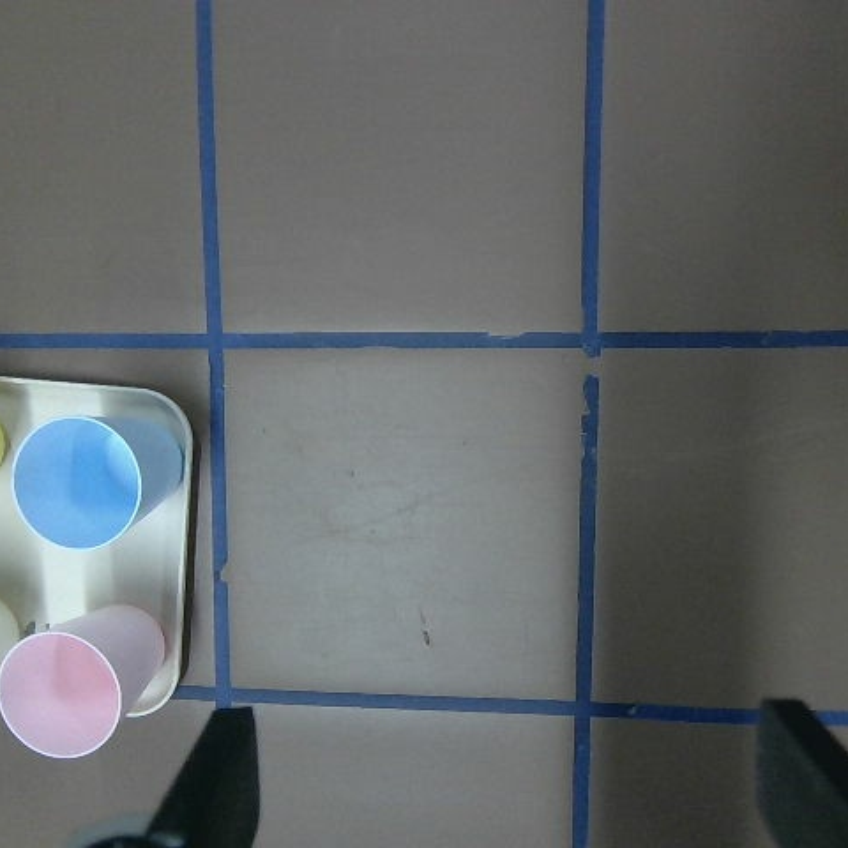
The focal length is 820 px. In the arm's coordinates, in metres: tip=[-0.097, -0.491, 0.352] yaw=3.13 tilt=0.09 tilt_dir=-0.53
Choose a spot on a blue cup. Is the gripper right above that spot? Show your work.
Blue cup: pixel (90, 476)
Going straight down, the gripper lands at: (507, 476)
Gap right in the picture ≈ -0.263 m
Gap up in the picture ≈ 0.007 m
Picture right, in the arm's axes = (cos(yaw), sin(yaw)) = (cos(3.13), sin(3.13)) = (-1.000, 0.012)
Picture up, in the arm's axes = (-sin(yaw), cos(yaw)) = (-0.012, -1.000)
Move = gap right × picture right + gap up × picture up = -0.263 × (-1.000, 0.012) + 0.007 × (-0.012, -1.000) = (0.263, -0.010) m
Target = tip + move = (-0.097, -0.491) + (0.263, -0.010) = (0.166, -0.501) m
Length of the move = √(0.263² + (-0.010)²) = 0.263 m
Lined up (within 0.02 m)? 0.263 ≥ 0.02, so no
